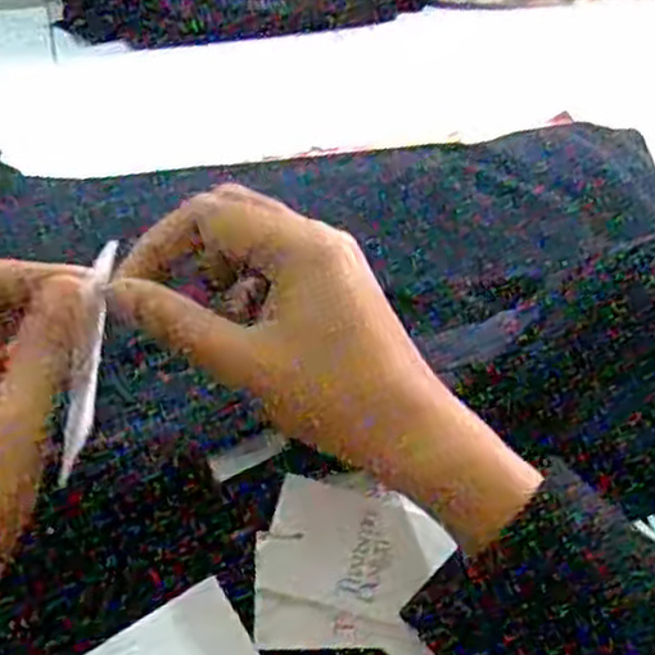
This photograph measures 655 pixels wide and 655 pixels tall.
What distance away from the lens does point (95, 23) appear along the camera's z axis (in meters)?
1.768

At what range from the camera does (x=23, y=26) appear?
69.49 inches

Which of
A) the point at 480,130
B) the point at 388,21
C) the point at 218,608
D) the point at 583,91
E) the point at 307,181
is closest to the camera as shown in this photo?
the point at 218,608

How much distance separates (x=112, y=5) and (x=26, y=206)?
131.8 centimetres

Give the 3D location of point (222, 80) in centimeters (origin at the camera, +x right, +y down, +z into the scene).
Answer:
(-18.1, -43.2, 166.1)

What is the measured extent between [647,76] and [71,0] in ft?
3.391

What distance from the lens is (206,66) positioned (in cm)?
167.5

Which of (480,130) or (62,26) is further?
(62,26)

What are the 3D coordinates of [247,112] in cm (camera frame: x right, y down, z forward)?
(-13.4, -36.4, 160.2)

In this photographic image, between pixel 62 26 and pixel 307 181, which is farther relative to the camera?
pixel 62 26

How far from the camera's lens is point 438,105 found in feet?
5.140

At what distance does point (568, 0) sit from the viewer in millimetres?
1748

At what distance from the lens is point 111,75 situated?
1673mm

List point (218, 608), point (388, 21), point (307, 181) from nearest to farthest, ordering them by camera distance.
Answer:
point (218, 608), point (307, 181), point (388, 21)

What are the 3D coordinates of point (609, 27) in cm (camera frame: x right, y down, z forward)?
(50.8, -54.1, 165.8)

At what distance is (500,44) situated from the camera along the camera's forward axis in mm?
1714

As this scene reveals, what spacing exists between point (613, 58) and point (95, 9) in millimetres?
933

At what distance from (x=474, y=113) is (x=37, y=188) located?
1.071m

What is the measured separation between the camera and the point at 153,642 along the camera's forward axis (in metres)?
0.334

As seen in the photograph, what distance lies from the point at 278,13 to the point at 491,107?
529 mm

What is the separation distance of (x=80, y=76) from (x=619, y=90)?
0.926m

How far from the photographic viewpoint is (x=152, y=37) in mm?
1784

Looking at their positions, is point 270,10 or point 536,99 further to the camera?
point 270,10
